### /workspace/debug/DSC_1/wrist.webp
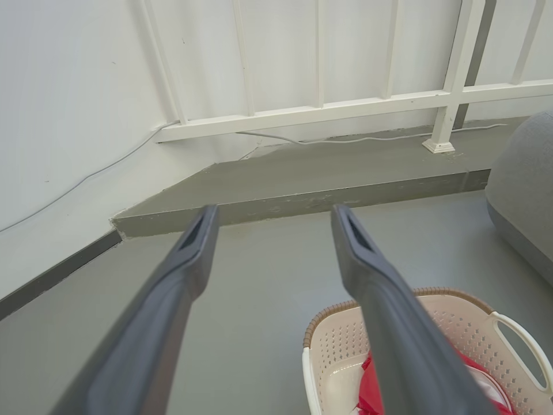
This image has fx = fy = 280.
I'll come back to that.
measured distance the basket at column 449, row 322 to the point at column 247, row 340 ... 0.35 metres.
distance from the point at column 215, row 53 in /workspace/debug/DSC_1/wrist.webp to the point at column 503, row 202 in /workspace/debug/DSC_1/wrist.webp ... 0.81 metres.
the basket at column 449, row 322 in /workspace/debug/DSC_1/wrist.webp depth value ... 0.47 metres.
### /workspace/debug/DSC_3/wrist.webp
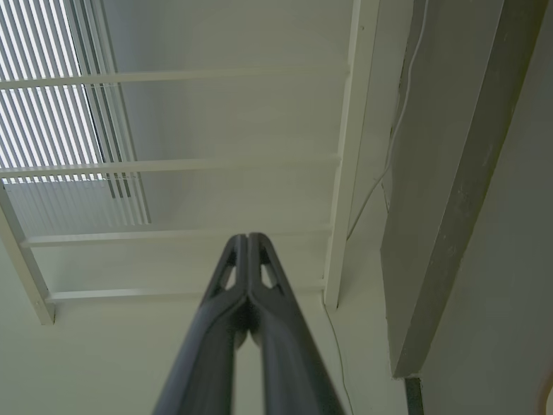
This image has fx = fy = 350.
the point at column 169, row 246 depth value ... 1.03 metres.
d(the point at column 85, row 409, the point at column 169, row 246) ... 0.51 metres.
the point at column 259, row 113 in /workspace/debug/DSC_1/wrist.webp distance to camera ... 0.76 metres.
